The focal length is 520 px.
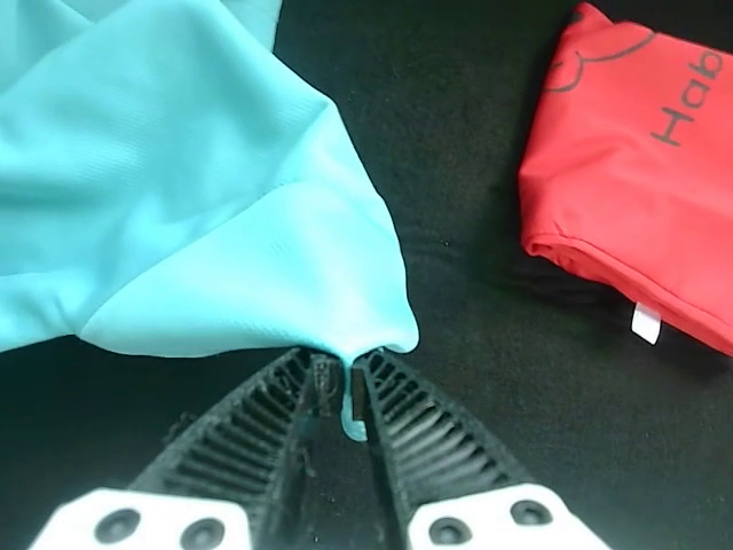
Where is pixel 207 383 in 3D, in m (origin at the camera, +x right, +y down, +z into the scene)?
(-0.068, 0.051, 0.233)

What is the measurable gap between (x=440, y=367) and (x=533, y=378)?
4.7 cm

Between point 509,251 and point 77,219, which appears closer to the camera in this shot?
point 77,219

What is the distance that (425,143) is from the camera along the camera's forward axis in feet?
0.842

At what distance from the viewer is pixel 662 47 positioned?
255mm

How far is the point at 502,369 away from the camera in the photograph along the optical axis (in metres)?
0.254

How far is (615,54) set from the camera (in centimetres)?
25.5

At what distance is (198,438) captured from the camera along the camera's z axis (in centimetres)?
9.2

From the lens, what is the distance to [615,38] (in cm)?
25.6

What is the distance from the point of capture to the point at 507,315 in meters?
0.257

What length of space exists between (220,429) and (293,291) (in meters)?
0.051

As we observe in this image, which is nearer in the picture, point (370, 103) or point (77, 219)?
point (77, 219)

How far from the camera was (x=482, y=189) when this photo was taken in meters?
0.259

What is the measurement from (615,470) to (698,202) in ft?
0.440

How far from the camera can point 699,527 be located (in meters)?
0.259

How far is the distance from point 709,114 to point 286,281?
235mm

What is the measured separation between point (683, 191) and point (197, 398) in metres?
0.241

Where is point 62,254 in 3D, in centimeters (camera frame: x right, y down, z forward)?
(-10.7, -0.5, 18.8)

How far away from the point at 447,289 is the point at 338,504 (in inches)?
4.36

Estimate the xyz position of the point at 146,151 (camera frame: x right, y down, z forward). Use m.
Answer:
(-0.077, -0.042, 0.188)
